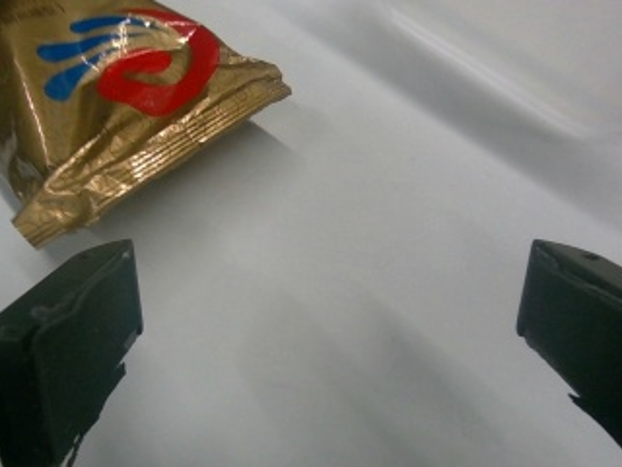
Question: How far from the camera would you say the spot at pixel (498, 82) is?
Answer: about 197 mm

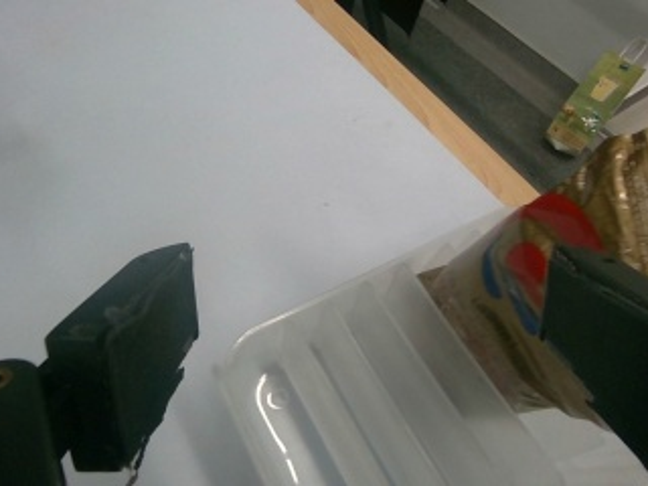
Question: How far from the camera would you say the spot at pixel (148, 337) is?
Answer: about 74 mm

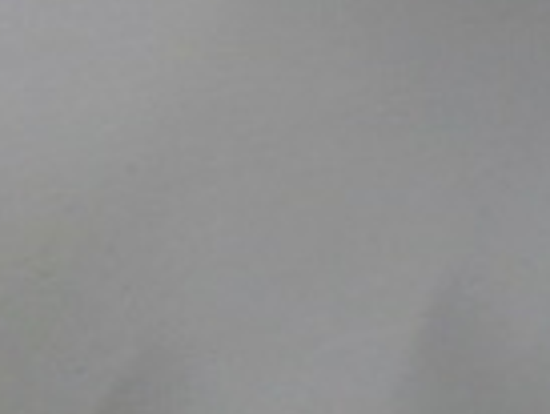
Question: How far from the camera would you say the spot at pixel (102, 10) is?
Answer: about 190 mm

